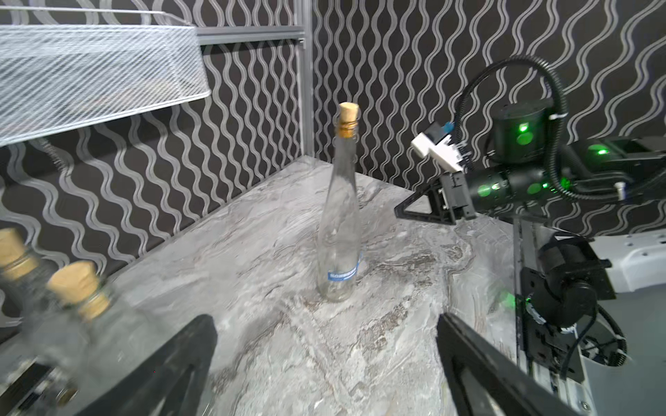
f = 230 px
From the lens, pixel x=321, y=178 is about 32 in away.
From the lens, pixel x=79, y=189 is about 17 in away.
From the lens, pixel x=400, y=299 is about 18 in away.
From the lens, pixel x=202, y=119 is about 23 in away.
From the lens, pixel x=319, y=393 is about 13 in away.
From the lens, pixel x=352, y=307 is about 18 in away.
